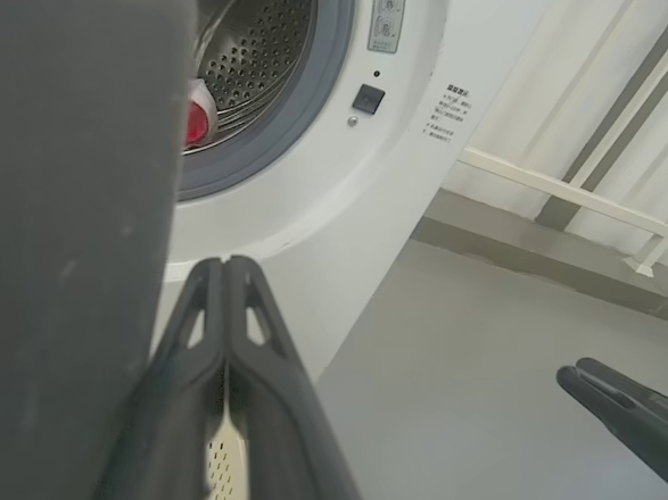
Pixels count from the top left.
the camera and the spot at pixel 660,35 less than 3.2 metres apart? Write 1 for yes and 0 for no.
1
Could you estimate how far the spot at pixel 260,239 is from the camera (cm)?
It's about 53.8 centimetres away.
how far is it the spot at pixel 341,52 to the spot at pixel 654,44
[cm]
Approximately 123.4 centimetres.
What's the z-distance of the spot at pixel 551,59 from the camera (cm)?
About 139.7 centimetres.
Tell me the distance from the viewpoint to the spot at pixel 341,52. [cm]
44.5 centimetres from the camera.
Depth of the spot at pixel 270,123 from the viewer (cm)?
It's about 47.1 centimetres away.
